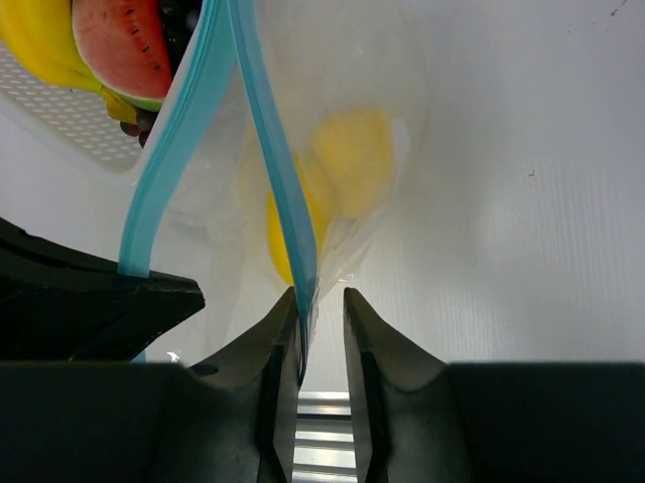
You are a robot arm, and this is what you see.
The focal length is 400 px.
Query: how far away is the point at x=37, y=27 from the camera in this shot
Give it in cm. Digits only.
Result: 29.4
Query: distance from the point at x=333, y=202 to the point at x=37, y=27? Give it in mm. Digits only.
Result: 263
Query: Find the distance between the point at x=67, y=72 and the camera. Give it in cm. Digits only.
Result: 32.5
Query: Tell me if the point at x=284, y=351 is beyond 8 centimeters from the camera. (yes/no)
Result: Yes.
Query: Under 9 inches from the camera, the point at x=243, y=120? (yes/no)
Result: No.
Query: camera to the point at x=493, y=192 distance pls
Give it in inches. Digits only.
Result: 12.6
